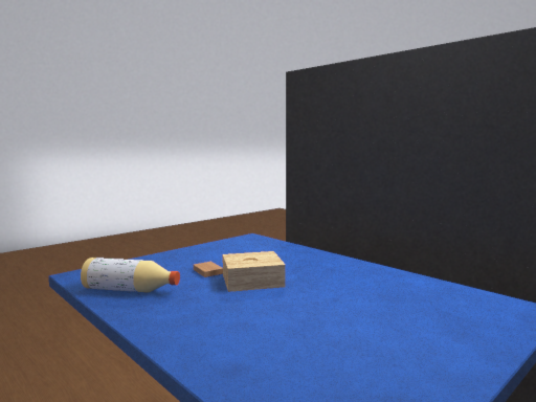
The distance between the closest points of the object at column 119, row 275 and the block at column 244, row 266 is 10.3 cm.
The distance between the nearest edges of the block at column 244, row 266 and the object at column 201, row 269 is 1.0 cm.
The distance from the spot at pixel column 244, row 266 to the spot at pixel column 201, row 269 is 15.4 cm.
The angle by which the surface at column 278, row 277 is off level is 90 deg.
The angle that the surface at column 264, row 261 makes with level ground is 1 deg.
